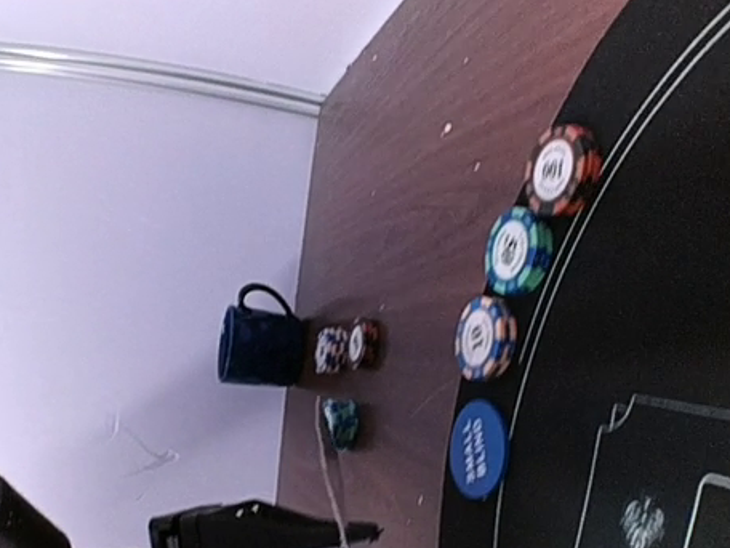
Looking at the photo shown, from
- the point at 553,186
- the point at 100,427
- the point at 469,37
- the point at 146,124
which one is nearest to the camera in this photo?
the point at 553,186

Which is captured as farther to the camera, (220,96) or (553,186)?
(220,96)

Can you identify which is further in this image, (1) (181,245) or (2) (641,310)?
(1) (181,245)

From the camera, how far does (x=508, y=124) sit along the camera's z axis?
283mm

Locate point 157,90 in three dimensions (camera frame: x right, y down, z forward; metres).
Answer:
(-0.290, -0.261, 0.699)

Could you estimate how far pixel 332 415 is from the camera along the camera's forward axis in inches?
16.43

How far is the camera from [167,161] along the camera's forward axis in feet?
2.276

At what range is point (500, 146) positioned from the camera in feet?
0.949

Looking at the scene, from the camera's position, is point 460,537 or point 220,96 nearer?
point 460,537

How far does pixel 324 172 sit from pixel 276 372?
239 mm

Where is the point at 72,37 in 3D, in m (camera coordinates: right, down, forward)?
(-0.387, -0.321, 0.610)

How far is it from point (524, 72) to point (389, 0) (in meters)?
0.312

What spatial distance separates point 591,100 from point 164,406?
2.030 ft

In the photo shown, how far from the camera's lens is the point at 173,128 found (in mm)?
702

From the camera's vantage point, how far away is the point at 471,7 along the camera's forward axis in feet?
1.118

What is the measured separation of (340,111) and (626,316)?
492 mm

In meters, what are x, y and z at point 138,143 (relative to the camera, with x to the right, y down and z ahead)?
(-0.306, -0.180, 0.682)

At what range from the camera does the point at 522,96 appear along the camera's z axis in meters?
0.273

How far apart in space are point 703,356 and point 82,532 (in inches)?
28.78

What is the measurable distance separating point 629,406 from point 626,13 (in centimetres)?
16.2

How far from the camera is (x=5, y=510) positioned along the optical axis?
187 millimetres

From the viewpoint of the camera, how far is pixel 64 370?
61.6 cm

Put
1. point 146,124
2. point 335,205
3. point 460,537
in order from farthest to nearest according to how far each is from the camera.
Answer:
point 146,124, point 335,205, point 460,537
